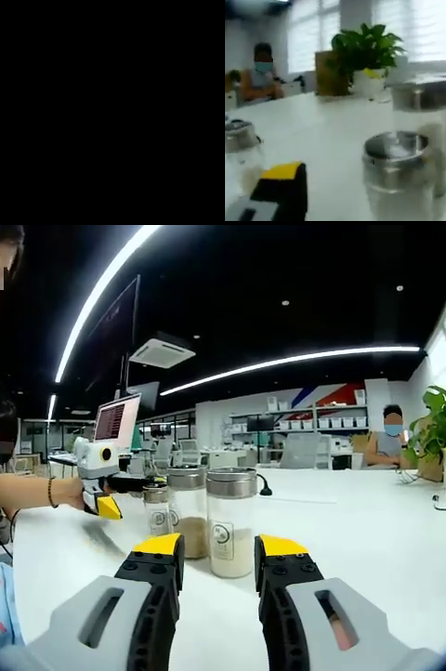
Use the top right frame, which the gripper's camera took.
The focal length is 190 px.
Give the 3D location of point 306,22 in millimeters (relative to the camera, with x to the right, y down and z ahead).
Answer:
(-743, -1800, 3590)

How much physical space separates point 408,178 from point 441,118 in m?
0.07

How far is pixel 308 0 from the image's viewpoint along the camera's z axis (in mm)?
3471

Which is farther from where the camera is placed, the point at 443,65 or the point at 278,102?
the point at 443,65

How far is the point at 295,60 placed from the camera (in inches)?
158.96

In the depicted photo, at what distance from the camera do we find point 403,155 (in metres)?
0.10

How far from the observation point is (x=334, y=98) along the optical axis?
3.042 ft

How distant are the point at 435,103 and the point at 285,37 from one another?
4.64m

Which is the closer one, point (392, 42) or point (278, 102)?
point (392, 42)

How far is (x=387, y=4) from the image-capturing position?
7.506ft

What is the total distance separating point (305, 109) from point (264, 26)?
540.4 cm

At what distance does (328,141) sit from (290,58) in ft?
13.67

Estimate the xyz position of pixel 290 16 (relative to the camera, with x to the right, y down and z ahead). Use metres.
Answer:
(-1.296, -2.166, 4.002)

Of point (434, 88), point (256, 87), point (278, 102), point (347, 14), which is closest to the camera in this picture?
point (434, 88)

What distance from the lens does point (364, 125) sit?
1.449ft

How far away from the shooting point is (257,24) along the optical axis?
4776 mm

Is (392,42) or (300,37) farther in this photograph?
(300,37)

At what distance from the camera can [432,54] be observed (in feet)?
6.57

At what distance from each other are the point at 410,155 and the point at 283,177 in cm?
7.5

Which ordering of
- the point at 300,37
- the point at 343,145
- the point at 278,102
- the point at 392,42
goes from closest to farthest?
the point at 343,145
the point at 392,42
the point at 278,102
the point at 300,37

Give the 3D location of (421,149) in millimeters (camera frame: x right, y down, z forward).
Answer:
(49, 24, 97)

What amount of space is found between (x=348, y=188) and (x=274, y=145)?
223 mm

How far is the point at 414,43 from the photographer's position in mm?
2133
